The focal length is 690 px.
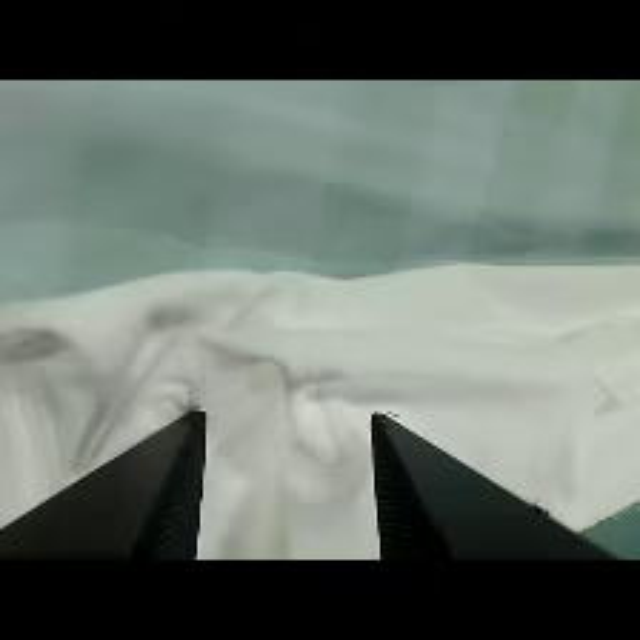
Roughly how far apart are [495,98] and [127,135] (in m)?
0.141

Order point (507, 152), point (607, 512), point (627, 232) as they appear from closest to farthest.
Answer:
point (507, 152) → point (627, 232) → point (607, 512)

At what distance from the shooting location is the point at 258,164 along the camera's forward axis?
19.7cm

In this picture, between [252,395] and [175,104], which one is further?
[252,395]

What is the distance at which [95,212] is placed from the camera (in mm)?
174

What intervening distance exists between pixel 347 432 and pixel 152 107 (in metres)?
0.137

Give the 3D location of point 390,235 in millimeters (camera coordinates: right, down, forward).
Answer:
(32, -33, 238)

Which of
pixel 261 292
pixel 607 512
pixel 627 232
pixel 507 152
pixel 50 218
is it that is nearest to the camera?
pixel 50 218

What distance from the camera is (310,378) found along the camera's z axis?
0.236 metres

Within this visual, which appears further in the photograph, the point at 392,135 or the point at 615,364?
the point at 615,364

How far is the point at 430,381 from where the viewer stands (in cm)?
27.7

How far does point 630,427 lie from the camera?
407 millimetres

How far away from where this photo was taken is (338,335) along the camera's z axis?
23.9 cm

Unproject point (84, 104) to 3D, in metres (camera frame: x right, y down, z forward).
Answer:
(-0.051, -0.054, 0.163)

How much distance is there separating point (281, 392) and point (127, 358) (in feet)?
0.196

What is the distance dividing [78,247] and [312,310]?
0.270 feet

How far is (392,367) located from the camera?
26.1 centimetres

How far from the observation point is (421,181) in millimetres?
239

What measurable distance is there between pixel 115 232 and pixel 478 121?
14.0cm

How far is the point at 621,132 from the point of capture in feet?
0.990

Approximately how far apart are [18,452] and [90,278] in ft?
0.165

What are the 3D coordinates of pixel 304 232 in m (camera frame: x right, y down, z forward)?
(0.002, -0.031, 0.215)
